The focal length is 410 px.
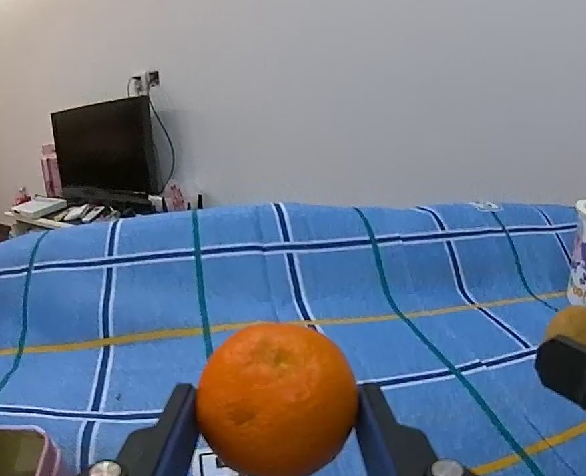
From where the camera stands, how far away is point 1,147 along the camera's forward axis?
100.98 inches

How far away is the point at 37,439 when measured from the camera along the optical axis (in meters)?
0.139

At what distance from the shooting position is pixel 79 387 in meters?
0.231

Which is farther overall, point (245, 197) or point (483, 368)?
point (245, 197)

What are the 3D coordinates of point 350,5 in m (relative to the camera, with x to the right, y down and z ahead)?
(0.199, -0.796, 1.220)

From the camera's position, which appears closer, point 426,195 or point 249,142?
point 426,195

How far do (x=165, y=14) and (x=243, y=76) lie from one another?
0.521 meters

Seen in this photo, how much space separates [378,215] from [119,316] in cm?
25.0

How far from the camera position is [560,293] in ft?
1.161

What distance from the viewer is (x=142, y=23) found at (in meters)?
1.617

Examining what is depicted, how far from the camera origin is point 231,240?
353mm

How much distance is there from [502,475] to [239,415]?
16.1 centimetres

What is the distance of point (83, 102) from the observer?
76.85 inches

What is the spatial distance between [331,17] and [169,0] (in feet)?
2.497

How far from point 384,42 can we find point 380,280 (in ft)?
3.695

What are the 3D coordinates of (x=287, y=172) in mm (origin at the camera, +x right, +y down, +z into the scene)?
(-18, -248, 1529)

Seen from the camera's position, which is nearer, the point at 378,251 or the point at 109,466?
the point at 109,466

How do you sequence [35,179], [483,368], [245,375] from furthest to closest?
[35,179], [483,368], [245,375]

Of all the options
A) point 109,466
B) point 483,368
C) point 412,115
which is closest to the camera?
point 109,466

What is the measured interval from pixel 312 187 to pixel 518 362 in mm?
1285

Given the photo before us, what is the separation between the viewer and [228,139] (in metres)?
1.604

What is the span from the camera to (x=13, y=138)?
2.435 meters

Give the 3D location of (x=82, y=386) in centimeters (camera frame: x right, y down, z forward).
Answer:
(-14.1, 9.6, 23.3)
